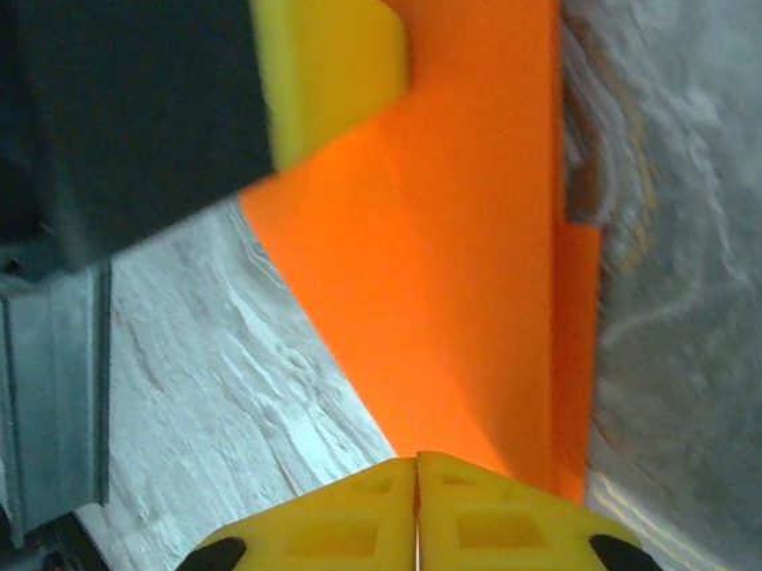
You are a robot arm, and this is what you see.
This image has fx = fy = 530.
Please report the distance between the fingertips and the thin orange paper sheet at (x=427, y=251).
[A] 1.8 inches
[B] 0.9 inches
A

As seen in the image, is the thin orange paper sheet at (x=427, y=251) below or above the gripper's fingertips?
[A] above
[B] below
A

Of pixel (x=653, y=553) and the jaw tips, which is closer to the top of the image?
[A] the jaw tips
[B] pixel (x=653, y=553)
A

